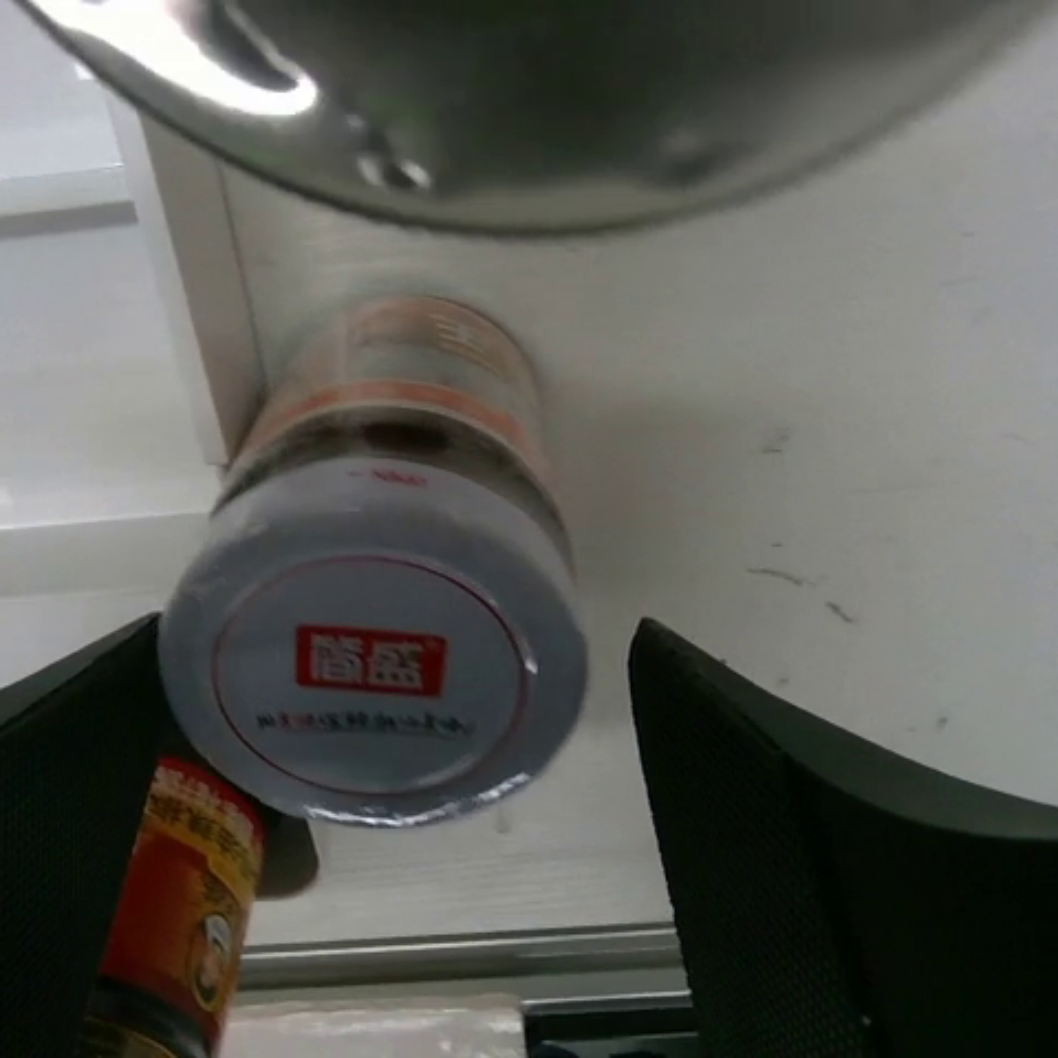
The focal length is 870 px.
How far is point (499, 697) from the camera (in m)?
0.12
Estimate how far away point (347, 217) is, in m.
0.18
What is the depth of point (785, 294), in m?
0.19
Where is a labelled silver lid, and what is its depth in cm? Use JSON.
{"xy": [375, 655], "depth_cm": 12.0}
